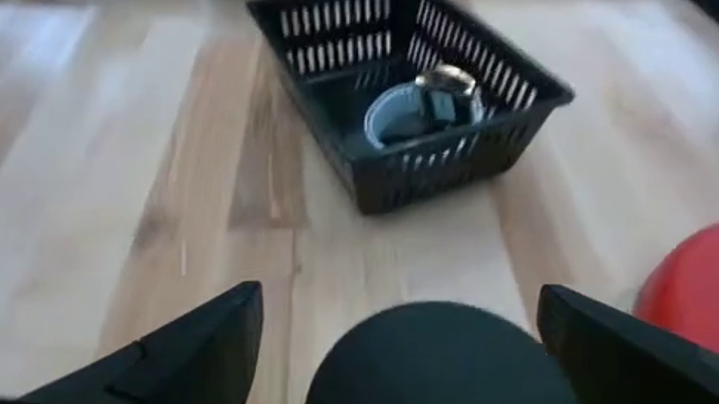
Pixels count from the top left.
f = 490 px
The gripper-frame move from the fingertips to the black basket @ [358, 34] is 0.4 in left, 2.3 in up and 9.4 in forward.
